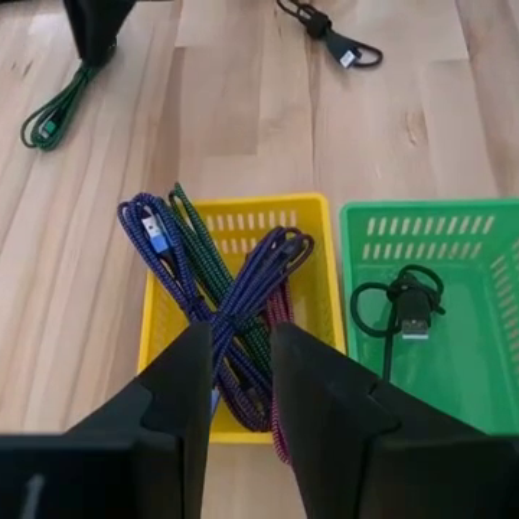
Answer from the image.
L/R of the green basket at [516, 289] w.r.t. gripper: right
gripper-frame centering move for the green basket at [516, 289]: right 18.0 centimetres, down 5.4 centimetres
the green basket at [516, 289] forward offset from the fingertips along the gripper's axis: 16.2 centimetres
